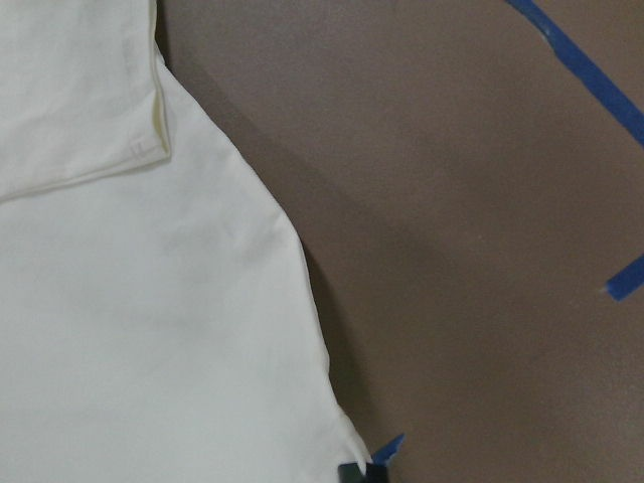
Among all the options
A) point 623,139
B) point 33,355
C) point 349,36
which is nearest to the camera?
point 623,139

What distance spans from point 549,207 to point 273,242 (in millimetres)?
137

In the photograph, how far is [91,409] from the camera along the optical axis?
0.854 feet

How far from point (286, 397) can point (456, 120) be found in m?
0.160

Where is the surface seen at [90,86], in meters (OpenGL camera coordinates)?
(-0.135, 0.089, -0.269)

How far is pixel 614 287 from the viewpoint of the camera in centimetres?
21.4

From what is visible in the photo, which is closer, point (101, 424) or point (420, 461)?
point (420, 461)

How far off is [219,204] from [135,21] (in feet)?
0.384

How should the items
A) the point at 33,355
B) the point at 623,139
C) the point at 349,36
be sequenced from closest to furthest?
1. the point at 623,139
2. the point at 349,36
3. the point at 33,355

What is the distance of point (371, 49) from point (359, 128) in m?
0.042

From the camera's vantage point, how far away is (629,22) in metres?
0.220

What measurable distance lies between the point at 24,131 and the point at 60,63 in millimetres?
46

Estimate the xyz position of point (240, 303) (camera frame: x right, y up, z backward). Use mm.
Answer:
(-43, -33, -245)

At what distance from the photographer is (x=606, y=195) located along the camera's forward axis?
0.714 feet

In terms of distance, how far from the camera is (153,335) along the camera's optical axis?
0.255 meters

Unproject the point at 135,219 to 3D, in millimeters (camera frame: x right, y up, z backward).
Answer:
(-105, 11, -260)

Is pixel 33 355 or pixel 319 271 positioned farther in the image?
pixel 33 355

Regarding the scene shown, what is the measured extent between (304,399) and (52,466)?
16.3cm

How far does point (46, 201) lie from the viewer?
27.2cm

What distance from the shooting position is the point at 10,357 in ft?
0.893

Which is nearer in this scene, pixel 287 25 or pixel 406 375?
pixel 406 375

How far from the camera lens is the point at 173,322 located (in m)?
0.253

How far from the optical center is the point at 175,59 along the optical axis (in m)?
0.267
